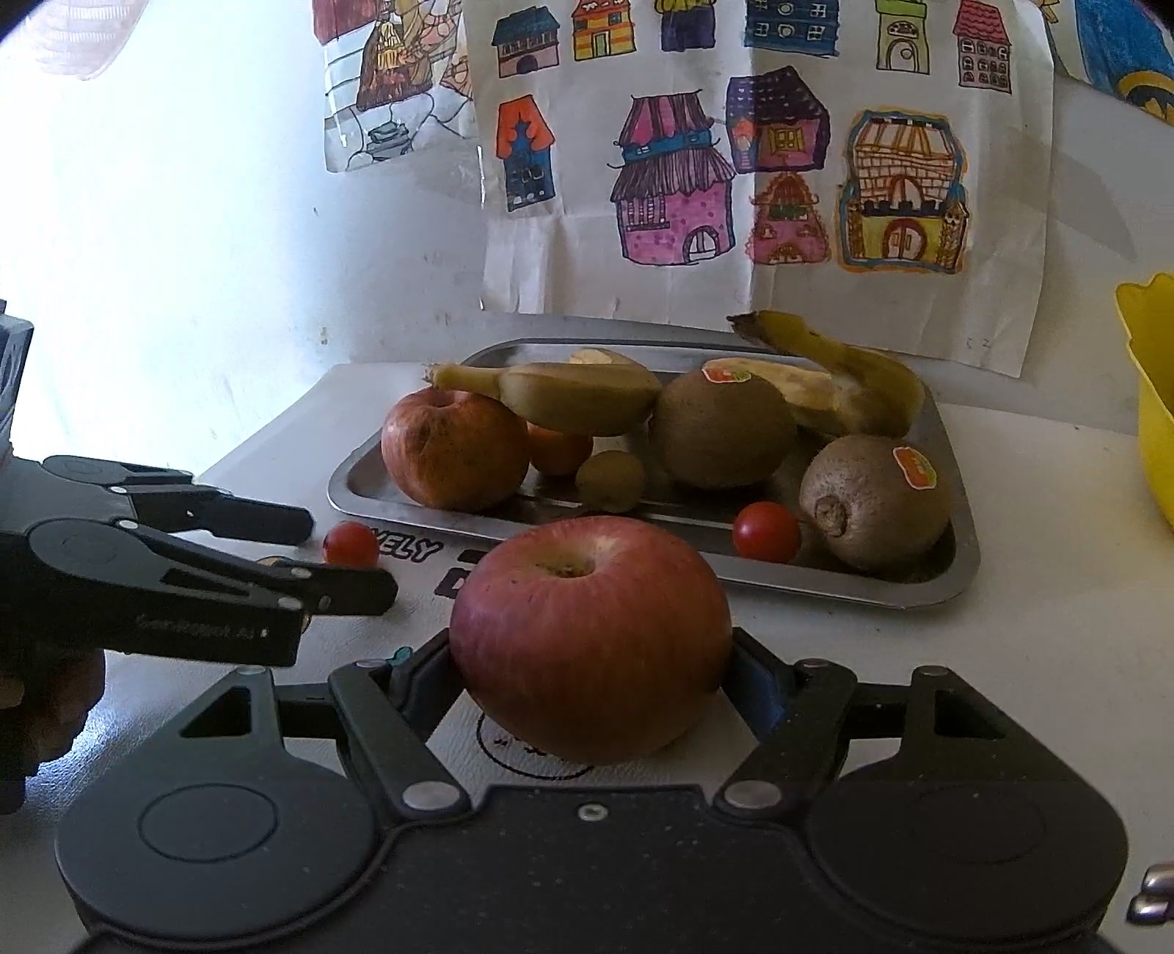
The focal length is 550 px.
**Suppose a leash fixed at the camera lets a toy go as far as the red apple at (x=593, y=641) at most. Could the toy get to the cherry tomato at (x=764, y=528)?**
No

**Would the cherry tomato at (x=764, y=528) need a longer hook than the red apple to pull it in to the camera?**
Yes

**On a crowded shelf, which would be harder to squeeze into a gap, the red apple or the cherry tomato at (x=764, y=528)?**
The red apple

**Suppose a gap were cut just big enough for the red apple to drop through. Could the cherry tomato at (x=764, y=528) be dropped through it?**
Yes

